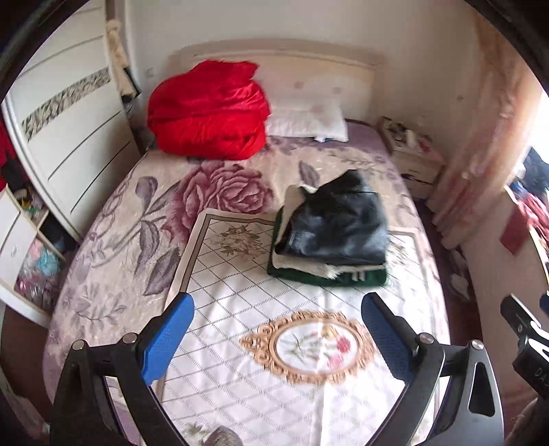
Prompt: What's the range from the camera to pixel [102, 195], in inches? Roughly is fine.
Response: 45 in

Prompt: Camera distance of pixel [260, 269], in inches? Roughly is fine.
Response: 23 in

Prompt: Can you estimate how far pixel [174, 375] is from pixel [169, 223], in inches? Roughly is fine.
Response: 20 in

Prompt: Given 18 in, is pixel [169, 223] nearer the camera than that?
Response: no

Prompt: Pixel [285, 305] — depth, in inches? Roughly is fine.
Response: 21 in

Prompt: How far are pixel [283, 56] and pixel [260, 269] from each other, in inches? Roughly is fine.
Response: 50 in

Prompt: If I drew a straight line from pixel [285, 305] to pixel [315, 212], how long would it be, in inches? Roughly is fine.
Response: 10 in

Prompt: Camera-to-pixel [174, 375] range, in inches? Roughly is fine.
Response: 16 in

